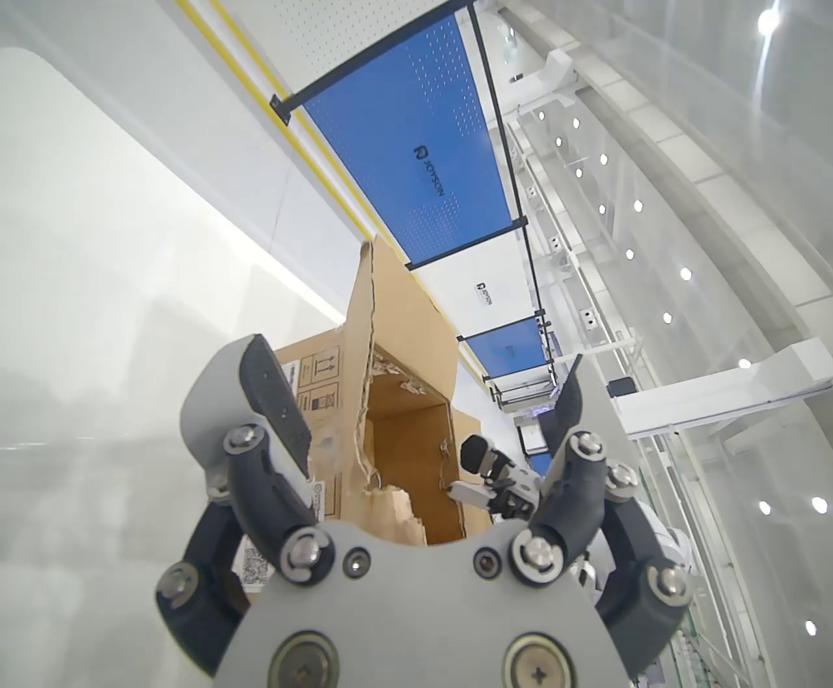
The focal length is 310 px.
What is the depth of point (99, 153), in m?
0.28
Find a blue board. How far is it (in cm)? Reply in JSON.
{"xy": [403, 122], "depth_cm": 183.4}
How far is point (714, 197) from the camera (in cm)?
511.9
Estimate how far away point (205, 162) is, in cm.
116.4
